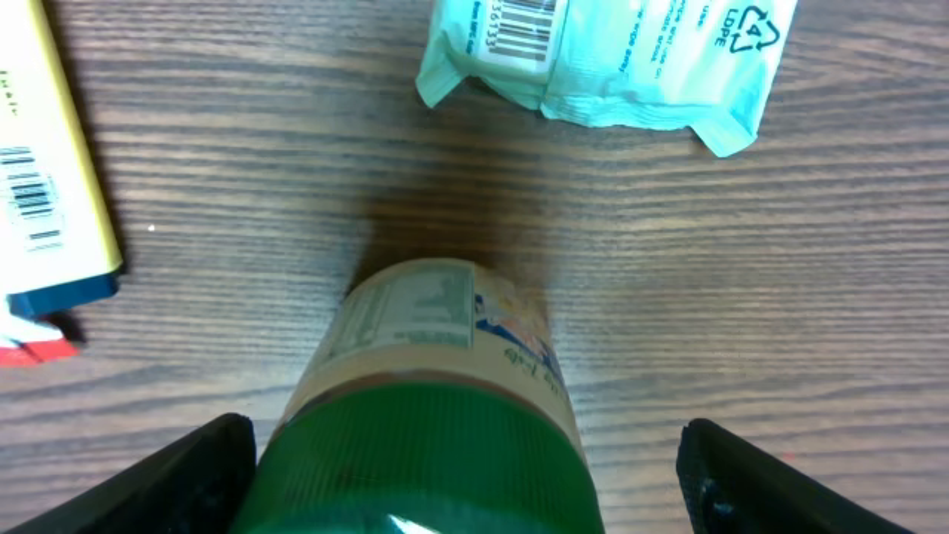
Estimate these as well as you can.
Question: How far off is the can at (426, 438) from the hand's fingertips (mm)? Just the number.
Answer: 26

